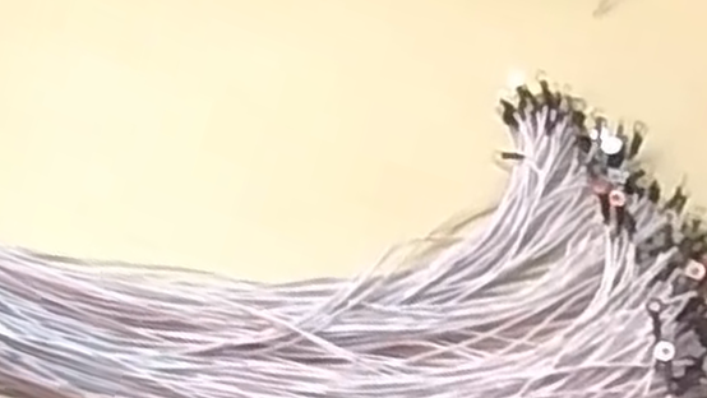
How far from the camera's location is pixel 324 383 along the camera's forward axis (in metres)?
0.405

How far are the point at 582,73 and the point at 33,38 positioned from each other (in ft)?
1.086

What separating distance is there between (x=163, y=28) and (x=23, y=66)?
0.090 m

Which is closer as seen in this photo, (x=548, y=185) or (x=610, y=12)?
(x=548, y=185)

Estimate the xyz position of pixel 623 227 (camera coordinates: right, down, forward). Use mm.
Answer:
(126, 14, 464)

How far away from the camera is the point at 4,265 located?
1.422ft

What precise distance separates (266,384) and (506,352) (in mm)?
107

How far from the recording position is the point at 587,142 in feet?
1.702

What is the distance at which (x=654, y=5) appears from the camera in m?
0.618

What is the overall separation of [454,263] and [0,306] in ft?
0.668

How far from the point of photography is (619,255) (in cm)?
46.1

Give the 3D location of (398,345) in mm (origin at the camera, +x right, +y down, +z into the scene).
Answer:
(20, 65, 435)

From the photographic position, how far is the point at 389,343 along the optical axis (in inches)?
17.12

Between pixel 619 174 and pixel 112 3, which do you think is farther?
pixel 112 3

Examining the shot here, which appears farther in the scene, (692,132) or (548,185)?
(692,132)

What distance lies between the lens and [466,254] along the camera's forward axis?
0.466 m

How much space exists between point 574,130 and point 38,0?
0.329 m

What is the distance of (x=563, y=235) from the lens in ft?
1.571

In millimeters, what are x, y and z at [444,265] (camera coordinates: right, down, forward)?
(42, 31, 460)

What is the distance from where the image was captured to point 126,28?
0.610 meters
